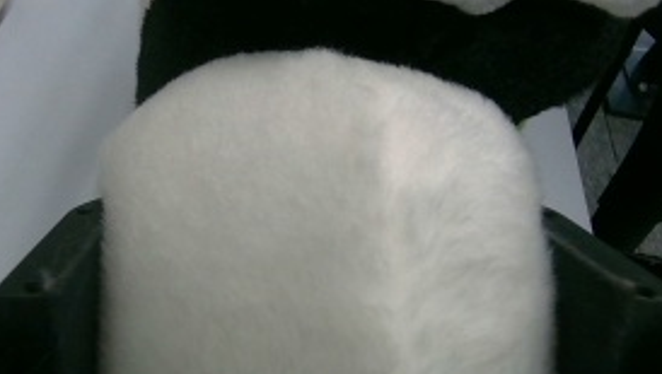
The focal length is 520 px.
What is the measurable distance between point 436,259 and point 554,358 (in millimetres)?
24

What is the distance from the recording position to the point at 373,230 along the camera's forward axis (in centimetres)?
7.2

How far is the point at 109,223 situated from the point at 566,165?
9.46 inches

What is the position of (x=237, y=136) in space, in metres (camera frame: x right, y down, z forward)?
(-0.014, -0.007, 0.075)

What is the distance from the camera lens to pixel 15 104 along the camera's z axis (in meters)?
0.234

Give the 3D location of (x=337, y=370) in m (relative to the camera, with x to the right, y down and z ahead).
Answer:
(0.001, 0.023, 0.066)

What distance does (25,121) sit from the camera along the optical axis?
230mm

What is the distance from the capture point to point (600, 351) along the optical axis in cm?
7.3

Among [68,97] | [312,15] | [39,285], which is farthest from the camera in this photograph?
[68,97]

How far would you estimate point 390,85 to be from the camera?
8.3cm

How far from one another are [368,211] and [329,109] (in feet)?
0.054

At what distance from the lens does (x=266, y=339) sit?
6.7 centimetres

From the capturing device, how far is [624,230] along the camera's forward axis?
52.5 centimetres

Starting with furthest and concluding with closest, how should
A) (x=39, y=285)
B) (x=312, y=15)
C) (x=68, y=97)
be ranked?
(x=68, y=97) > (x=312, y=15) > (x=39, y=285)

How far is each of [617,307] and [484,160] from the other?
0.026 meters

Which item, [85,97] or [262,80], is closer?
[262,80]

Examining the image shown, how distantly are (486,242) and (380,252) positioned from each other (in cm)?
1.6

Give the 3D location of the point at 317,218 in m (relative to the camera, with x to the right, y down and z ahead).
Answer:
(-0.002, 0.004, 0.072)

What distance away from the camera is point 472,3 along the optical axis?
4.51 inches

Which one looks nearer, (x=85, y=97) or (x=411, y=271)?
(x=411, y=271)

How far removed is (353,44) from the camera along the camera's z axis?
4.74 inches

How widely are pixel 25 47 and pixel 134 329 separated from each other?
24.5cm
